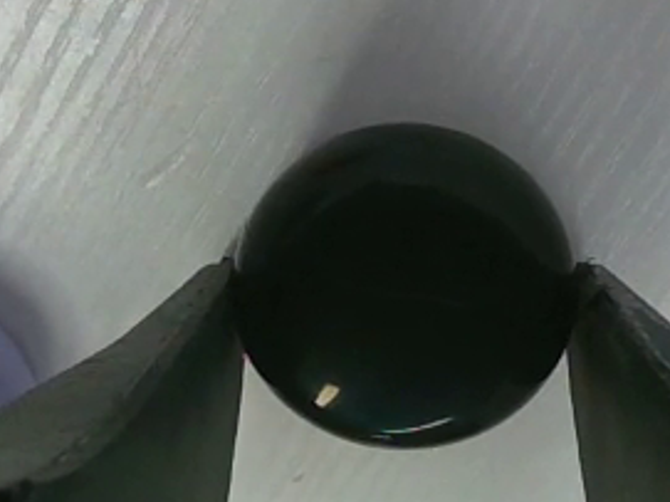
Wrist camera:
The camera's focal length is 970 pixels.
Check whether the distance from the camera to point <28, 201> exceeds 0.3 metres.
No
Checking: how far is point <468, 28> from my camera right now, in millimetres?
135
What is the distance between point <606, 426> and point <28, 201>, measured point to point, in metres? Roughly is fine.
0.09
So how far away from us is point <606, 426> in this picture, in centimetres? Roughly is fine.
11
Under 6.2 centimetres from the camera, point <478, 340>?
No
